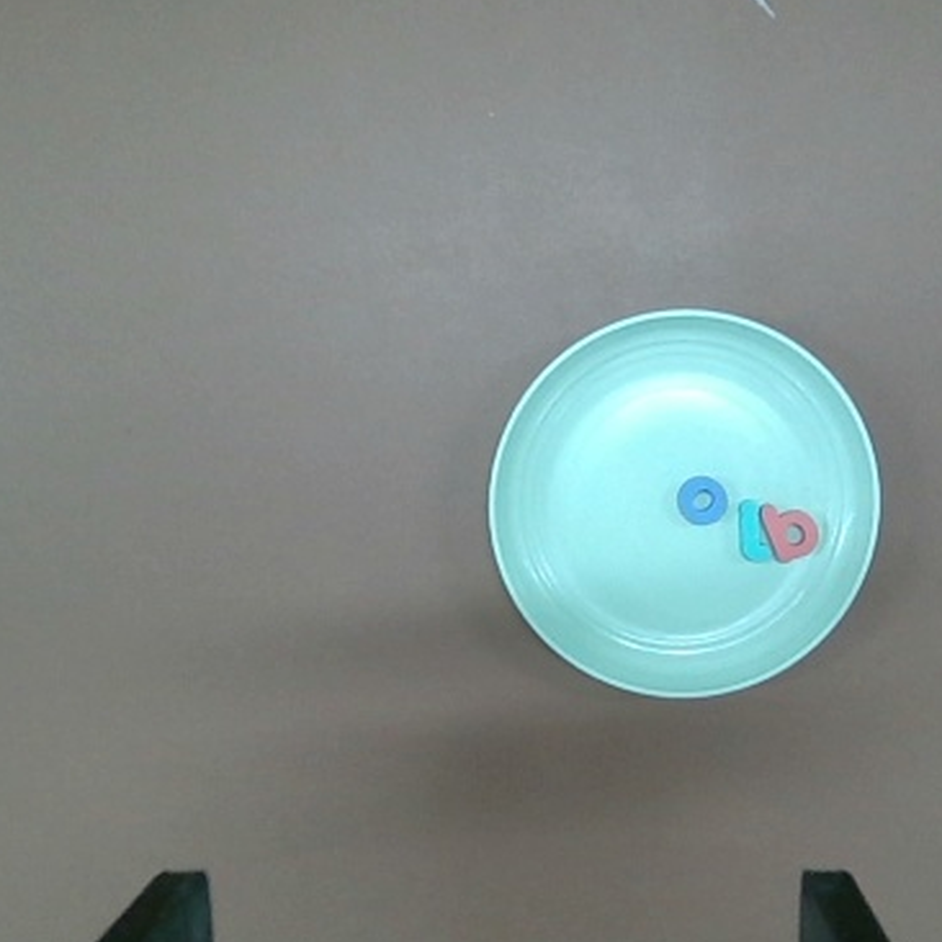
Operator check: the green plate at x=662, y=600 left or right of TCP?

right

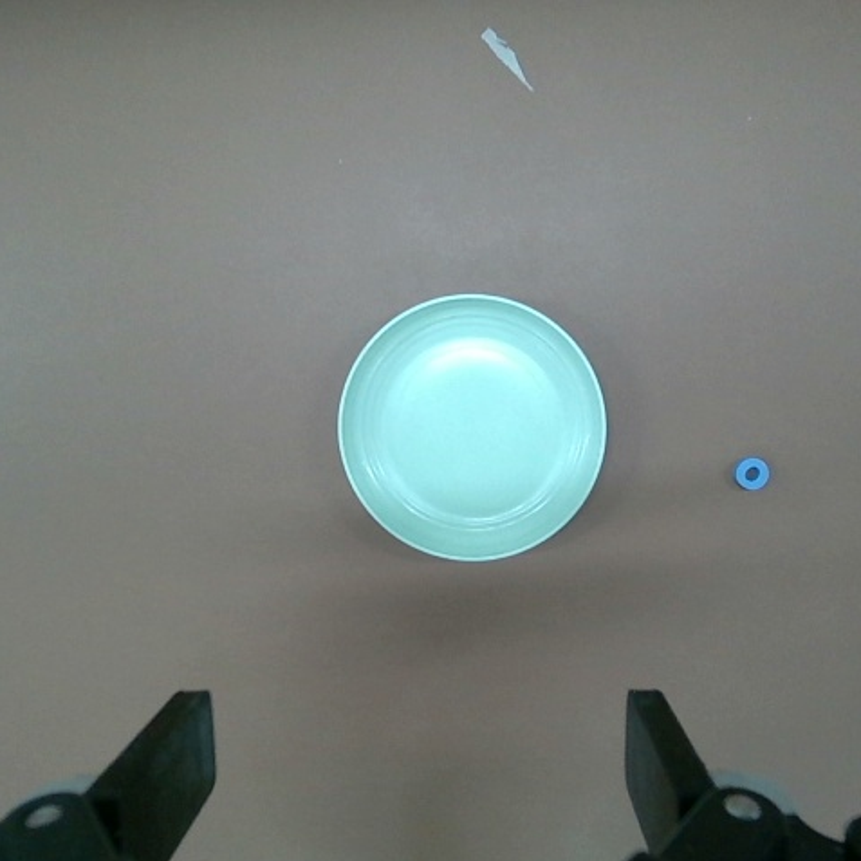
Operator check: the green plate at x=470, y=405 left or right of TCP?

right

